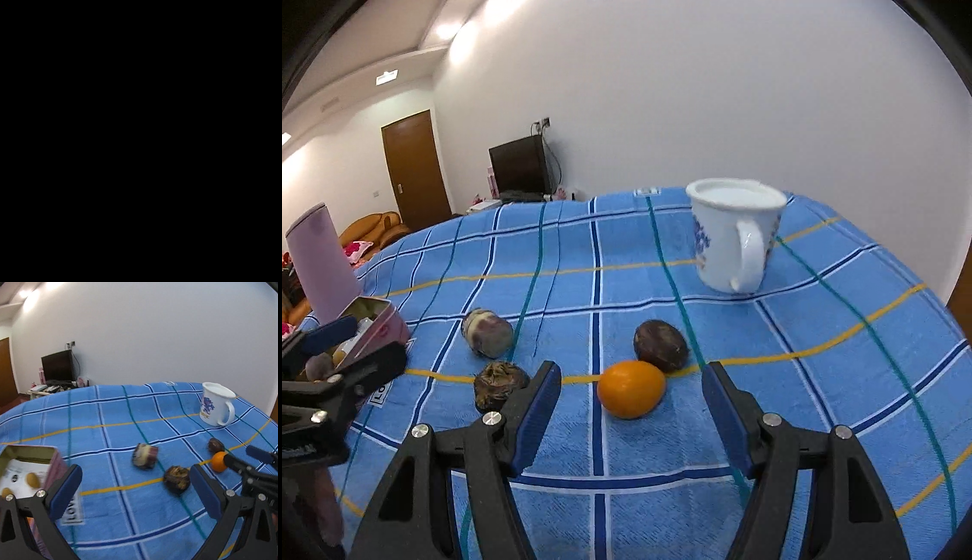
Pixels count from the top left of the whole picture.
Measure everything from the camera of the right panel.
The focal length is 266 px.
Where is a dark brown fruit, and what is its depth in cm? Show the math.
Location: (662, 345)
Opposite edges: (634, 332), (688, 359)
Apparent size = √((688 - 634)² + (359 - 332)²) = 60 px
Real size ≈ 4.3 cm
Distance = focal length · real size / apparent size = 266 · 4.3 / 60 = 19.1 cm
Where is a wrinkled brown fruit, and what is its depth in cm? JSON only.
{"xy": [499, 384], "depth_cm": 15.1}
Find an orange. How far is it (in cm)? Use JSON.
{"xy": [630, 389], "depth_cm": 14.4}
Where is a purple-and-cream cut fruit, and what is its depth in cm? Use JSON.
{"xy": [488, 333], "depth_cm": 19.0}
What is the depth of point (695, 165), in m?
1.102
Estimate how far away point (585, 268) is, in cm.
31.1
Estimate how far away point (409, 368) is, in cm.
18.8
